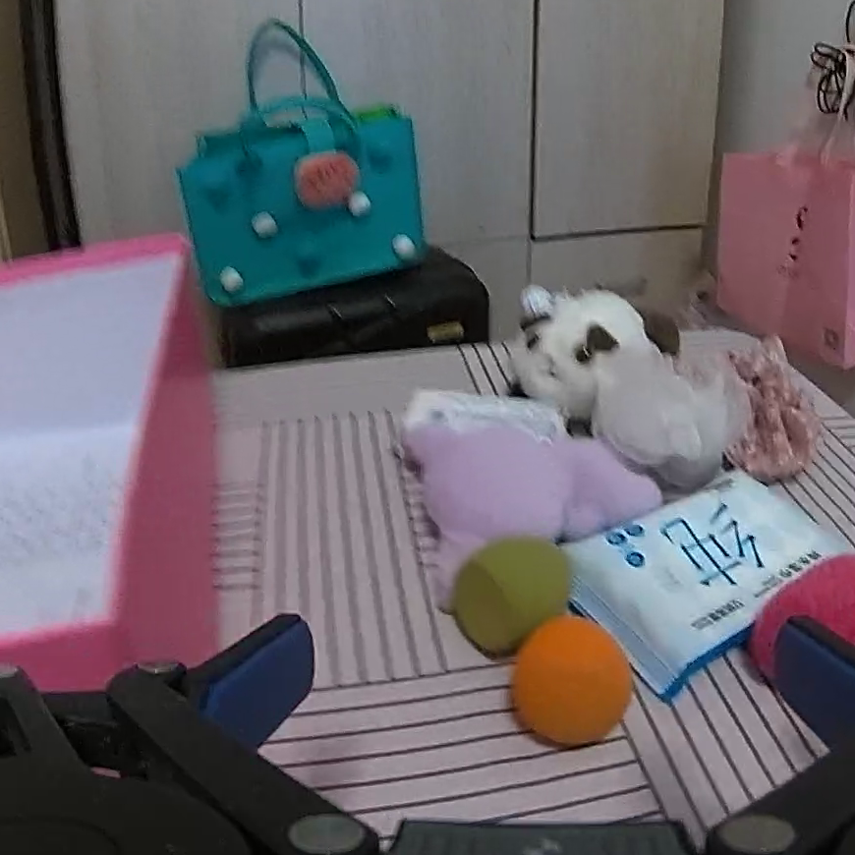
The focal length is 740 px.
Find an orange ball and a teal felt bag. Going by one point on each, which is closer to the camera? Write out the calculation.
Orange ball: at (573, 671), depth ≈ 22.6 cm
Teal felt bag: at (300, 197), depth ≈ 80.3 cm
Comparison: 22.6 < 80.3
Closer to the camera: orange ball
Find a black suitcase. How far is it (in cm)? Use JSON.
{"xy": [431, 304], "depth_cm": 93.6}
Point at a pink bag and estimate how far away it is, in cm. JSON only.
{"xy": [803, 246], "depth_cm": 94.5}
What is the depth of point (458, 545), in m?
0.29
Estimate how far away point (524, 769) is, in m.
0.23
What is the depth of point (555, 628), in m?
0.24
